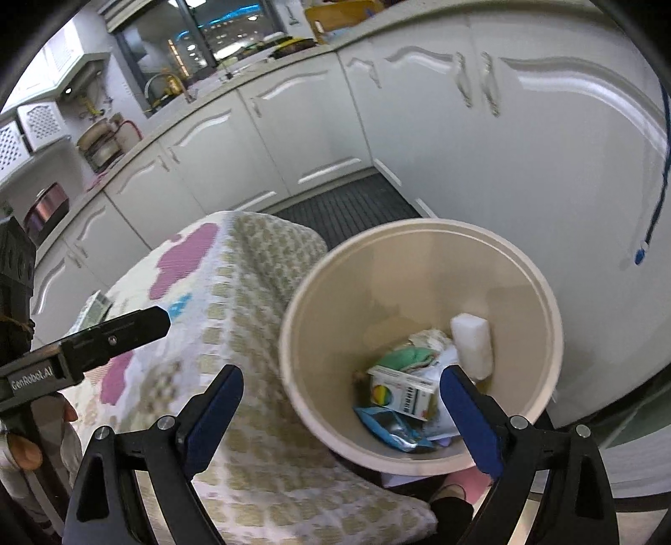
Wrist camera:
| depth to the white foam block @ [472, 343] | 33.1 centimeters. |
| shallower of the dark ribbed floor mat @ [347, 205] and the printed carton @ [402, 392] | The printed carton. |
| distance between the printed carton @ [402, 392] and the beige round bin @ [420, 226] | 22.0 centimeters. |
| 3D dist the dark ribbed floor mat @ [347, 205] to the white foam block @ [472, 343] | 97.9 centimeters. |
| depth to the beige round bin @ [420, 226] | 28.9 centimeters. |
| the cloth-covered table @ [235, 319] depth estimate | 21.1 centimeters. |
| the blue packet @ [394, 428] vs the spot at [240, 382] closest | The spot at [240, 382]. |
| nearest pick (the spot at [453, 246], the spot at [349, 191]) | The spot at [453, 246]. |
